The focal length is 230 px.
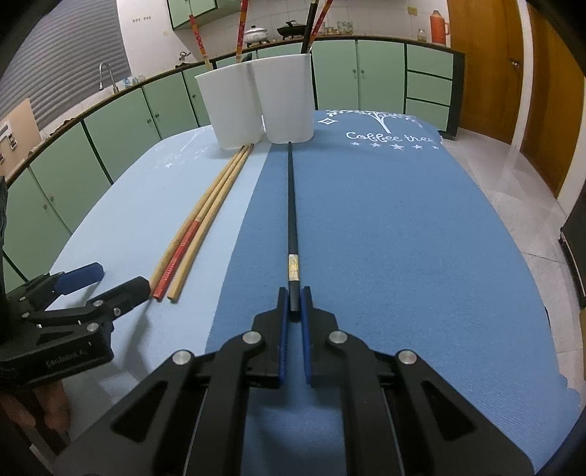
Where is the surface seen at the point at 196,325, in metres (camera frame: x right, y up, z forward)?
(-0.061, -0.054, 0.125)

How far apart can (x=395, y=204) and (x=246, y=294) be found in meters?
0.139

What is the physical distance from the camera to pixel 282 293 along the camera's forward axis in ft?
0.381

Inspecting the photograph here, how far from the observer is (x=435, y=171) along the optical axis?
0.679ft

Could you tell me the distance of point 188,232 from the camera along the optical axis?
18.0 centimetres

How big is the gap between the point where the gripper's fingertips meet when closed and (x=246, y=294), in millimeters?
32

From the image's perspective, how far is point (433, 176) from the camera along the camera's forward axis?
0.201m

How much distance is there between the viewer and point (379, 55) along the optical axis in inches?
44.63

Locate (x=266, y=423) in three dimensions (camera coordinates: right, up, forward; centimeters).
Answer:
(-1.4, -9.1, 8.3)

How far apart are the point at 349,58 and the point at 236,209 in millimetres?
1760

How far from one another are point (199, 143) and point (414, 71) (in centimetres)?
168.5

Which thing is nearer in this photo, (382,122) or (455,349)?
(455,349)

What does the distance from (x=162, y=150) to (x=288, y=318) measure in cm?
43.2

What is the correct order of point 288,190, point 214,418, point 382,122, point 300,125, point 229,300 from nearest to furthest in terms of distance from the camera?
point 214,418, point 229,300, point 288,190, point 300,125, point 382,122

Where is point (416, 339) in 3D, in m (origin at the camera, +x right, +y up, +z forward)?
(0.068, -0.055, 0.102)

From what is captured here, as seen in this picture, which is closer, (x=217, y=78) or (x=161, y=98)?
(x=217, y=78)

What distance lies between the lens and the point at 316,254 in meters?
0.153

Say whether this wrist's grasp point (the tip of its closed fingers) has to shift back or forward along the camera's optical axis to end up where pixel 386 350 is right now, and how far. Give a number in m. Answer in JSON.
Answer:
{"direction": "back", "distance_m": 0.028}

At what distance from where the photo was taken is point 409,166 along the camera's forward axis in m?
0.217

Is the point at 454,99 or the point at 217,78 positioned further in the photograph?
the point at 454,99

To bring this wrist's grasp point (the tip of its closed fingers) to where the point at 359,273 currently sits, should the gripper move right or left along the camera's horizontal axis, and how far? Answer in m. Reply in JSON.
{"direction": "right", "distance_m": 0.040}

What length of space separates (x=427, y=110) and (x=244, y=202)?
1824mm

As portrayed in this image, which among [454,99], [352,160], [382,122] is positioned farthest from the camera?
[454,99]

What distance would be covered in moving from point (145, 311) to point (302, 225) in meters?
0.139

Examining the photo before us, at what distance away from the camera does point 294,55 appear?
193 mm

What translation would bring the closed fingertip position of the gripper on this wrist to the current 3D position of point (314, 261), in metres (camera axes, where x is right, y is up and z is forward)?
(0.012, 0.022, 0.020)

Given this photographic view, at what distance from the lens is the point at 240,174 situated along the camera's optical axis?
0.244 m
